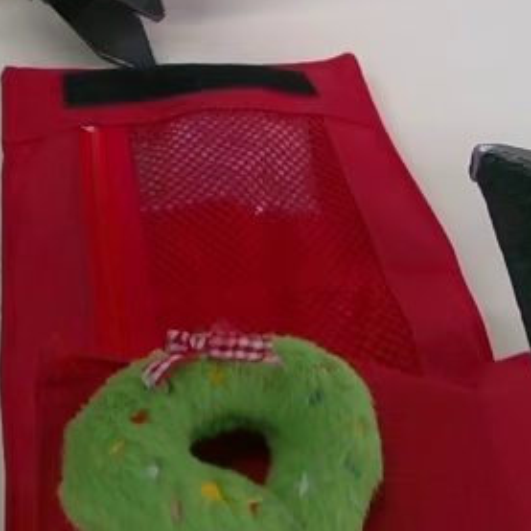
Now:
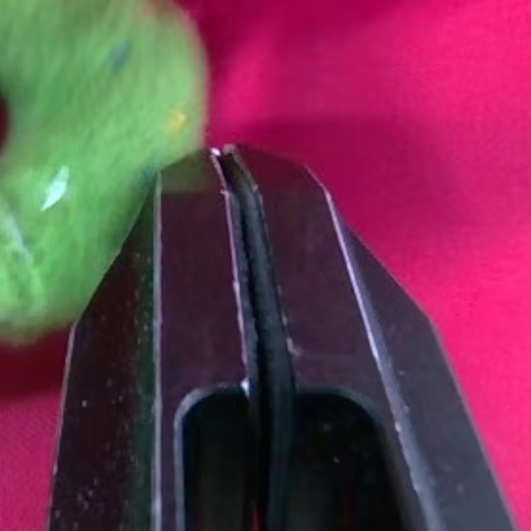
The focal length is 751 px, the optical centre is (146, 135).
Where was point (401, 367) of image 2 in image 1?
out of view
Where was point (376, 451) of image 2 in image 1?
on the gripper
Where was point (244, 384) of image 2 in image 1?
out of view
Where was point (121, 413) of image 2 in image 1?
out of view
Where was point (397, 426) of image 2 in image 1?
out of view
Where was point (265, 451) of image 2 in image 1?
out of view
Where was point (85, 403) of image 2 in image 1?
out of view
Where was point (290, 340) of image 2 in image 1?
out of view
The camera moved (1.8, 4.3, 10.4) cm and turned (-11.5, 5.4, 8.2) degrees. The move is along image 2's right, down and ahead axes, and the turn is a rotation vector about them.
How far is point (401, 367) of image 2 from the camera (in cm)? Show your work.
Same point in image 1: out of view, so can't triangulate
Depth by eye ~ 5.9 cm
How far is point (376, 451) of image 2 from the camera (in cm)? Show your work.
Same point in image 1: it moves with the camera, so can't triangulate
Depth by eye ~ 5.5 cm
